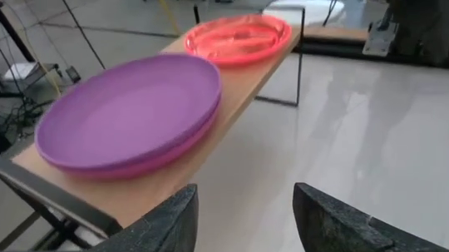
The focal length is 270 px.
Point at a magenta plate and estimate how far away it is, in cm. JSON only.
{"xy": [138, 109], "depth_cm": 31.3}
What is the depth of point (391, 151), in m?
0.417
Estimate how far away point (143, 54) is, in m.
2.843
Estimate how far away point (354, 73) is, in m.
0.584
